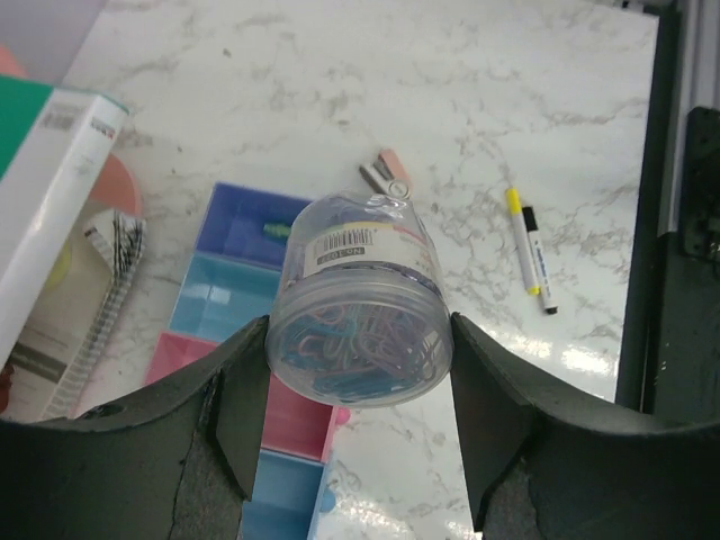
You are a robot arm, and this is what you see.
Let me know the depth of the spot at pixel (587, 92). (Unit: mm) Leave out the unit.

549

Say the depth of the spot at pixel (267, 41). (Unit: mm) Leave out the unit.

553

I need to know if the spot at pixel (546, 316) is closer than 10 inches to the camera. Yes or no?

no

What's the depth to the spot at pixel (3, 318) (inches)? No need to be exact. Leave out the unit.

10

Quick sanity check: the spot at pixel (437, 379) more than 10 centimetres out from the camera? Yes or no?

yes

